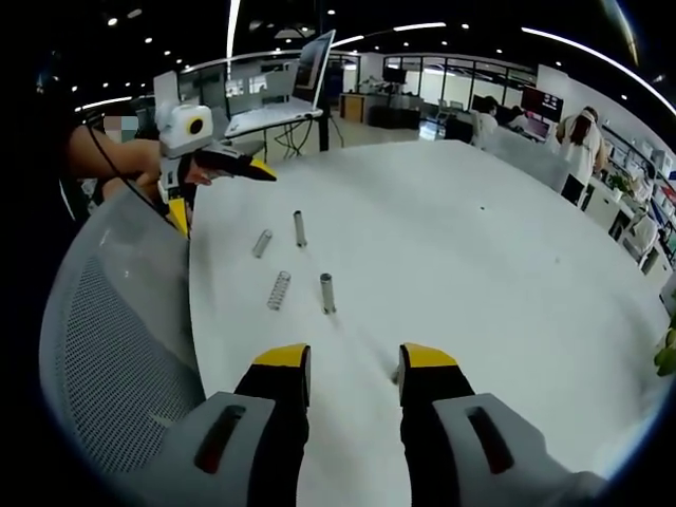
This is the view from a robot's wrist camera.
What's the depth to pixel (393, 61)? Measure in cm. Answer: I'd estimate 427.1 cm.
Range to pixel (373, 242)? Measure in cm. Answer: 35.1 cm, roughly.
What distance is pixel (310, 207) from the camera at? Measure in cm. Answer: Looks like 42.6 cm.
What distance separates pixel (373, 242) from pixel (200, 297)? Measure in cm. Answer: 27.3 cm or so.
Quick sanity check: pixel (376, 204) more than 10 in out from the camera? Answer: yes
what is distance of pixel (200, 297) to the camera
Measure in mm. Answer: 257 mm.
